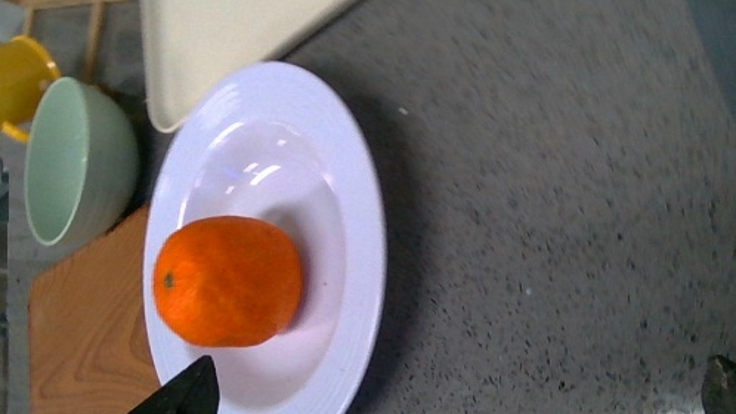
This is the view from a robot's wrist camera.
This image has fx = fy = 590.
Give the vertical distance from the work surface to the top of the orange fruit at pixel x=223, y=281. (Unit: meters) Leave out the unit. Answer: 0.073
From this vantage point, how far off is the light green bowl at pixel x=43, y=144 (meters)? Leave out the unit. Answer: 0.479
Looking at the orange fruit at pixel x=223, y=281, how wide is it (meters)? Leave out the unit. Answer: 0.070
